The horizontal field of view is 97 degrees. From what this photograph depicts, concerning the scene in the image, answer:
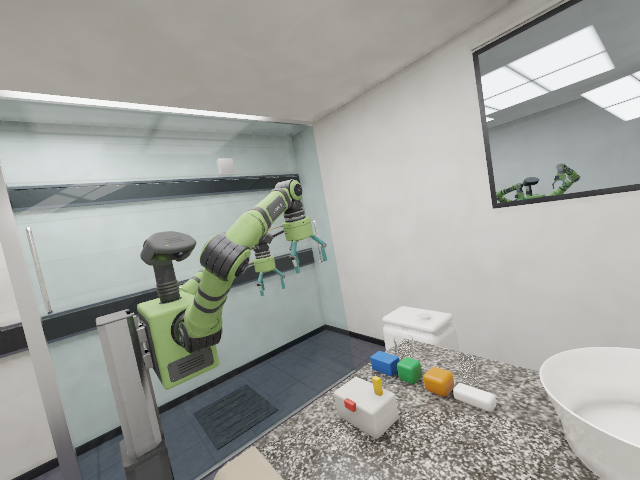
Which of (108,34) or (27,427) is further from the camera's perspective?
(27,427)

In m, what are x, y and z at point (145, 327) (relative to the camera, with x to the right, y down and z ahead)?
(-0.528, 0.265, 0.858)

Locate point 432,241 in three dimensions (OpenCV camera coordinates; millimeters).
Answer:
(955, 13, 2406)

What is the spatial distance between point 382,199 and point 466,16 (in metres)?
1.420

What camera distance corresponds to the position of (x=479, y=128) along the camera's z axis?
6.500ft

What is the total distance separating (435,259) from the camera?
241.5 cm

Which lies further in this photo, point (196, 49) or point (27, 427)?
point (27, 427)

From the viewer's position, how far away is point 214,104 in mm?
2363

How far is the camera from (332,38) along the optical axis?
5.794 feet

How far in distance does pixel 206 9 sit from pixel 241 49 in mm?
356

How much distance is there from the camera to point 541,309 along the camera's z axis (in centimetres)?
189.8

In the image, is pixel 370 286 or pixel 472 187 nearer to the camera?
pixel 472 187

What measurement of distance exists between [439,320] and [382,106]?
192.1cm

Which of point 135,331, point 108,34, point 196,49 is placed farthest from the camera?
point 196,49

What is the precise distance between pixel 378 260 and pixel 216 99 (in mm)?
2055

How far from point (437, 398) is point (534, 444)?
237mm

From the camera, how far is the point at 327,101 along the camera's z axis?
2714mm

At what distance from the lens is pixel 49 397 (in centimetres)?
134.3

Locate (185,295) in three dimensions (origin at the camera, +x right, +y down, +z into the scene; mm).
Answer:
(-472, 195, 994)

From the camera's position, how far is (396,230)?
266.2 centimetres

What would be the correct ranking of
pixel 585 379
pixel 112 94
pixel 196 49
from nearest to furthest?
pixel 585 379 < pixel 196 49 < pixel 112 94

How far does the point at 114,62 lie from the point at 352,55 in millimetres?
1485

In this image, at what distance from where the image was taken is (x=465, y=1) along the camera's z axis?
164.4 centimetres
